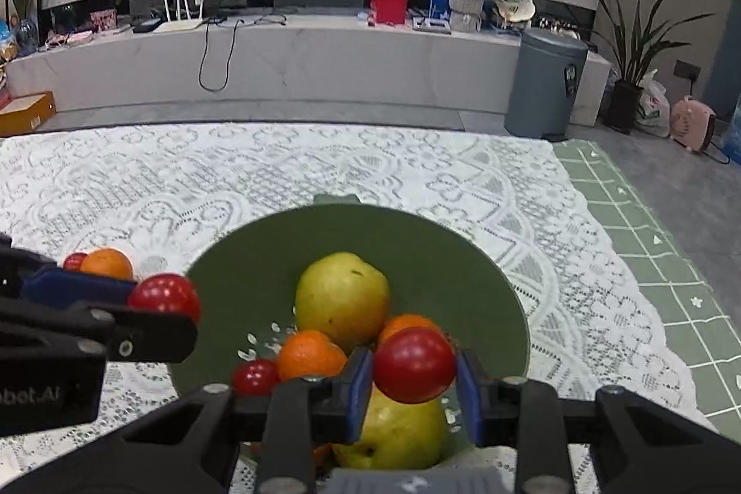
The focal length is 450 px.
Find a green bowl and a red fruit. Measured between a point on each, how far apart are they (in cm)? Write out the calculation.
Green bowl: pixel (246, 280), depth ≈ 28.7 cm
Red fruit: pixel (414, 369), depth ≈ 14.1 cm
Gap in the image plane ≈ 11.4 cm
Depth gap = 28.7 - 14.1 = 14.6 cm
Straight-line distance = √(gap in the image plane² + depth gap²) = √(11.4² + 14.6²) = 18.5 cm
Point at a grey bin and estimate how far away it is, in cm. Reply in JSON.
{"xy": [550, 62], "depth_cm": 142.8}
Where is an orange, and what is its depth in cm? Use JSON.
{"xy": [307, 351], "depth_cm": 25.0}
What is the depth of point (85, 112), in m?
1.559
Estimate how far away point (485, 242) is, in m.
0.430
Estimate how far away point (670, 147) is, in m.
1.862
